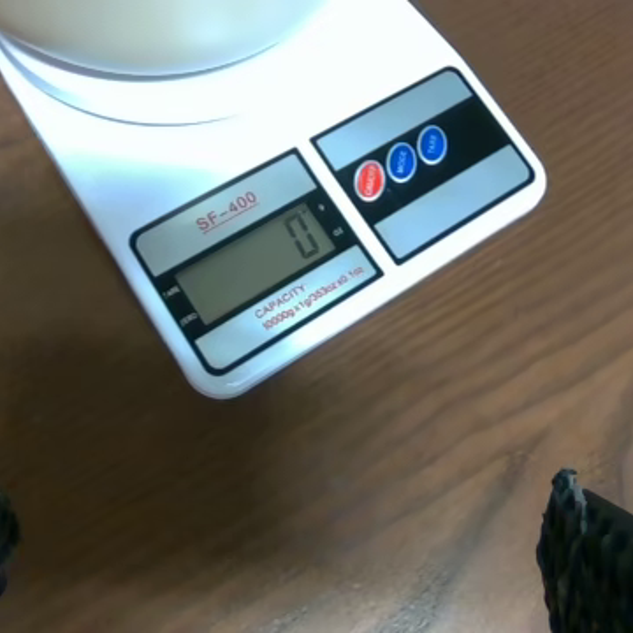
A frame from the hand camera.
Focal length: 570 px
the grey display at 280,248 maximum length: 5.1 centimetres
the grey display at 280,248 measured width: 1.9 centimetres
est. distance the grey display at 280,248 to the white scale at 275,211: 1.3 centimetres
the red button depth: 20.2 centimetres
